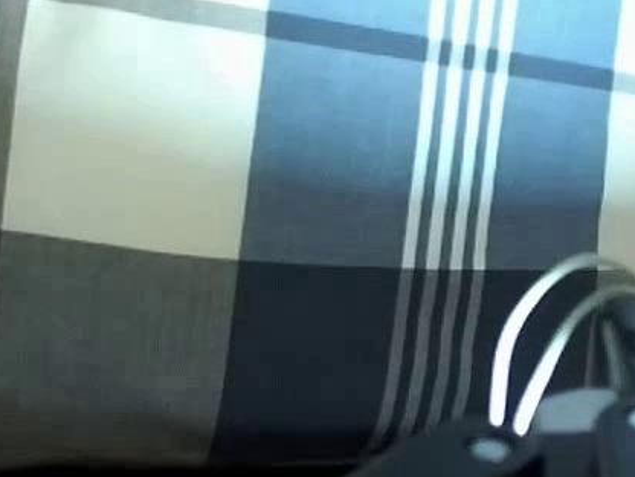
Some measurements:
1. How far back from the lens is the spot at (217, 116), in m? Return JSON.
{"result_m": 0.375}
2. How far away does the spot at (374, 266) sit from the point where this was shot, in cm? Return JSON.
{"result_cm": 40.6}
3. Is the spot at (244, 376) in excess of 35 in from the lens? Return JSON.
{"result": false}
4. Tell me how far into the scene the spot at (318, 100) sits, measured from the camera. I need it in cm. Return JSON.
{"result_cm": 38.6}
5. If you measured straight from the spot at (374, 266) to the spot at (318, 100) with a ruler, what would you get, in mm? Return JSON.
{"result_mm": 64}
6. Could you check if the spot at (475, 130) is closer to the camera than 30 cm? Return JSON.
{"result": false}
